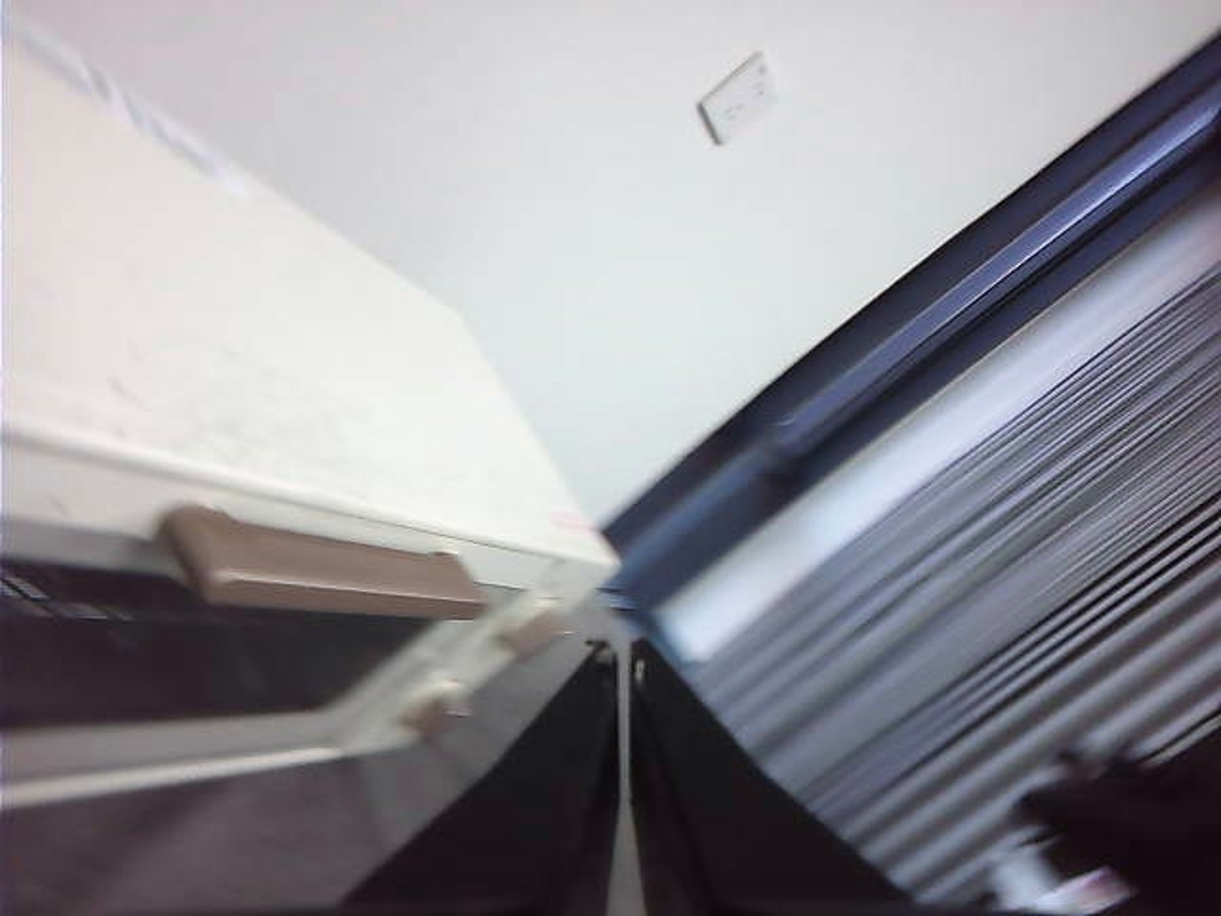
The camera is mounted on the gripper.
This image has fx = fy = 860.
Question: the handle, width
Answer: 2.5 centimetres

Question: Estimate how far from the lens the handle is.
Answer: 26.6 centimetres

